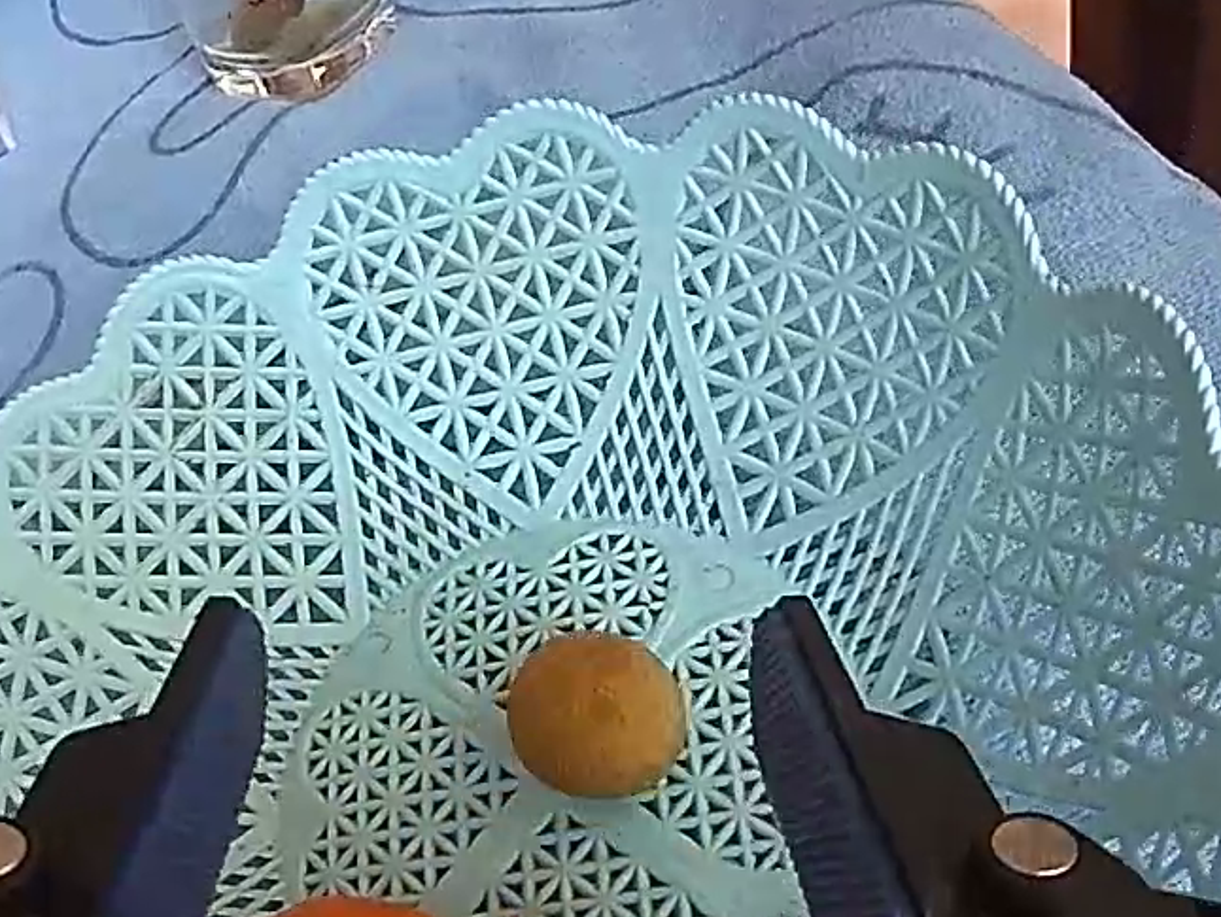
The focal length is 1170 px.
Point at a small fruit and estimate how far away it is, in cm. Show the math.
Position in the image: (598, 715)
Endpoints: (505, 715), (687, 715)
Size in pixels = 687 - 505 = 182 px
Actual size: about 2.7 cm
Distance from the camera = focal length * actual size / size in pixels = 1170 * 2.7 / 182 = 17.4 cm
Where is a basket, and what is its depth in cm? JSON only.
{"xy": [891, 309], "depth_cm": 18.7}
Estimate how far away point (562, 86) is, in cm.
32.4
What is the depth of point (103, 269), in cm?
32.5
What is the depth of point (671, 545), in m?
0.207
